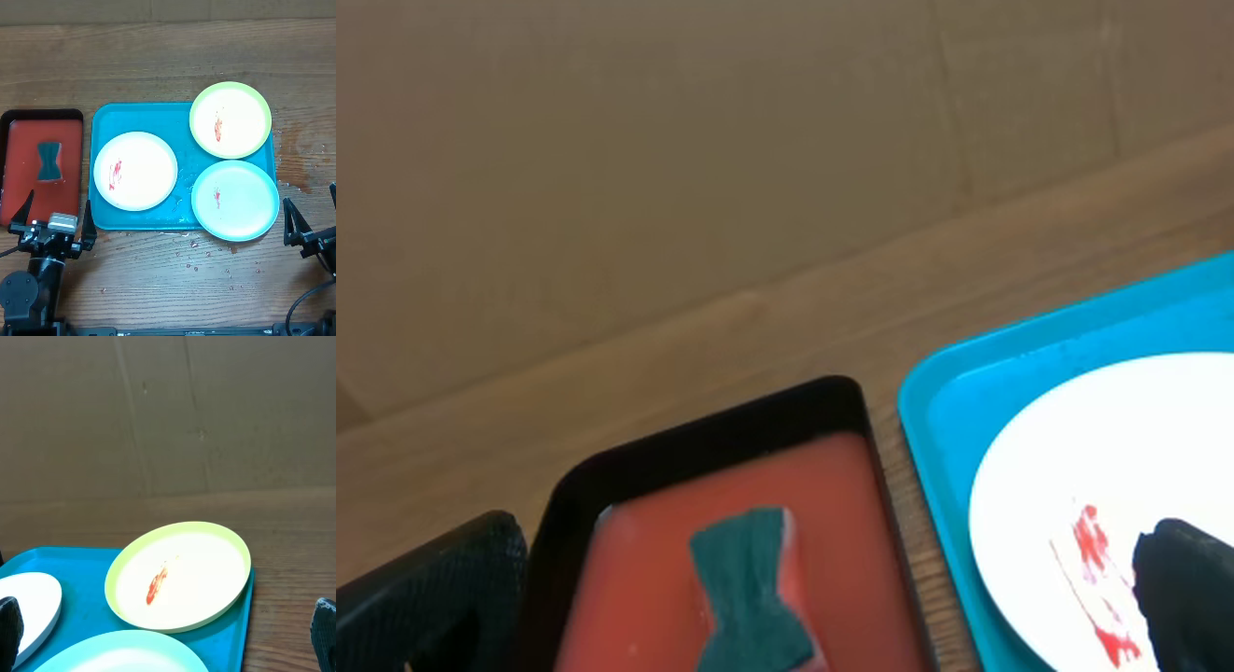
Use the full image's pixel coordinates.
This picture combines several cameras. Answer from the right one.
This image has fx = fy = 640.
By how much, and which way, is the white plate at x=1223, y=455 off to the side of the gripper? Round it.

Looks like 7 in to the right.

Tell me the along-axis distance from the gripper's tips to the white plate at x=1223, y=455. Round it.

Close to 6 in.

